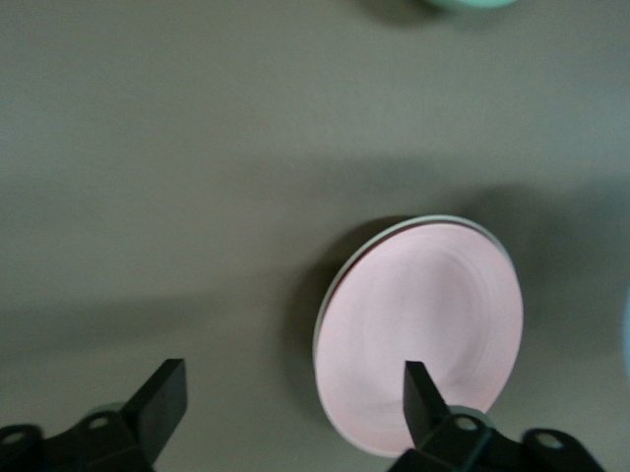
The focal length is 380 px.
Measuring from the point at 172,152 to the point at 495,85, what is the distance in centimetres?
26.0

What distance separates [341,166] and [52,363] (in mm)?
242

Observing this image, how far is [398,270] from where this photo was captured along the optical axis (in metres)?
0.30

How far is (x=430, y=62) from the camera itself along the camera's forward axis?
0.957 ft

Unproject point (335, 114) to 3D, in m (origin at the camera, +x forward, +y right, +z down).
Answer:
(0.277, 0.012, -0.092)

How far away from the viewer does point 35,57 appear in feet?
0.71

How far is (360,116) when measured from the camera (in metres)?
0.28

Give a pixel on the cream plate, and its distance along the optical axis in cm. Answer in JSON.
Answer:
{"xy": [315, 344], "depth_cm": 27.7}

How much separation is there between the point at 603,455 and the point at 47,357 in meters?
0.60

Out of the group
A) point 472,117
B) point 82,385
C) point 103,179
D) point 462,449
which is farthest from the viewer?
point 472,117

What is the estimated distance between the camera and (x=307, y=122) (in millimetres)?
272

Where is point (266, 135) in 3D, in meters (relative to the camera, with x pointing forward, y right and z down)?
(0.266, -0.036, -0.073)

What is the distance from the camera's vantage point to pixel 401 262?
0.30 m

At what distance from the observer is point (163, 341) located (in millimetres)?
275

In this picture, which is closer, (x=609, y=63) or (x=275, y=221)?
(x=275, y=221)

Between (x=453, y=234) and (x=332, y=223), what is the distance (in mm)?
96

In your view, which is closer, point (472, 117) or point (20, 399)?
point (20, 399)

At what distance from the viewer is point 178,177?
0.25 metres

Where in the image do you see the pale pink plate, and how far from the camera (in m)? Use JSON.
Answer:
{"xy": [423, 324], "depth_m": 0.322}
